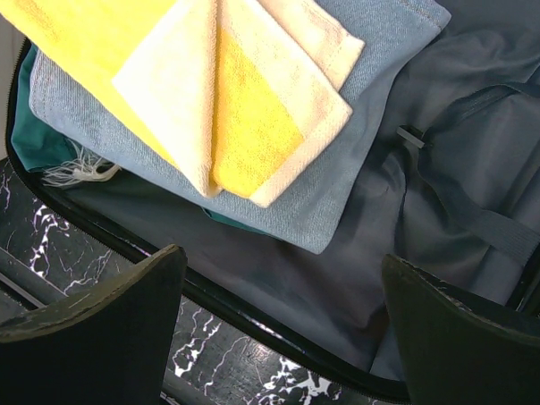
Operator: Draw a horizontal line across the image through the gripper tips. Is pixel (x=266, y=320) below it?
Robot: yes
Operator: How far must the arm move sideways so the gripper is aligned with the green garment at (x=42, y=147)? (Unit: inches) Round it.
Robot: left by 8 in
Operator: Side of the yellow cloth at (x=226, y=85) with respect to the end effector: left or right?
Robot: left
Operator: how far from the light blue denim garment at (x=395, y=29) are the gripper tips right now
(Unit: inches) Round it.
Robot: 8 in
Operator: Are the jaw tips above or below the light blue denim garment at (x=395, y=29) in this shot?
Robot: below
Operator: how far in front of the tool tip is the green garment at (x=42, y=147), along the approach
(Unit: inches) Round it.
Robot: 6 in
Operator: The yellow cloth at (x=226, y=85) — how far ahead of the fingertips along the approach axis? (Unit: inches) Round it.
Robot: 5 in
